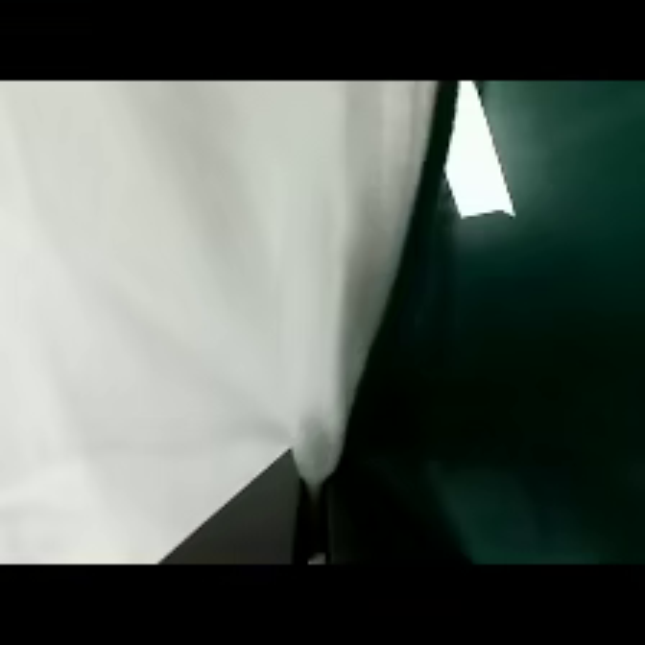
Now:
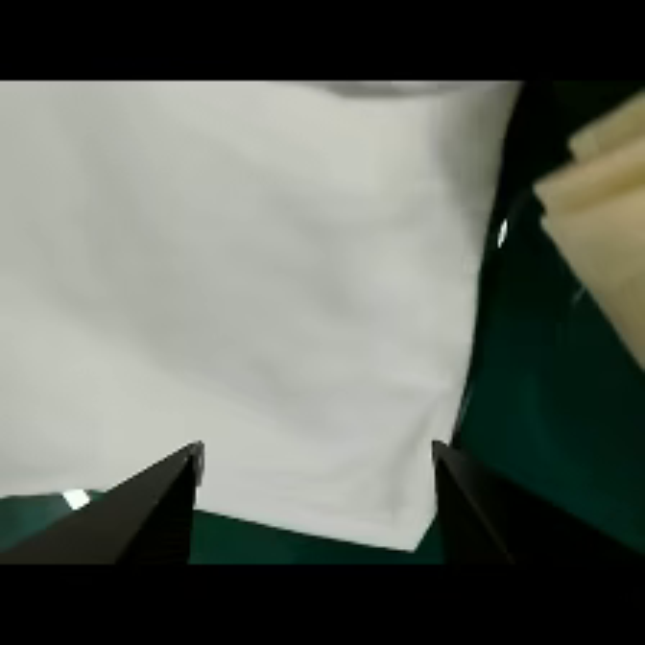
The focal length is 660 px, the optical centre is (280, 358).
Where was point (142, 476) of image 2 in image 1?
on the gripper
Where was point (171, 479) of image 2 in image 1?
on the gripper
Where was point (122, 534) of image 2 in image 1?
on the gripper
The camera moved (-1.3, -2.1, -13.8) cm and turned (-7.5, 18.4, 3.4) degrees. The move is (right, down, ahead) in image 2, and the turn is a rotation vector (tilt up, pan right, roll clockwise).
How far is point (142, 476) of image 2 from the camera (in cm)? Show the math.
Same point in image 1: it moves with the camera, so can't triangulate
Estimated depth ≈ 14.3 cm
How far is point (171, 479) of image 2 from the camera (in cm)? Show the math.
Same point in image 1: it moves with the camera, so can't triangulate
Estimated depth ≈ 14.1 cm
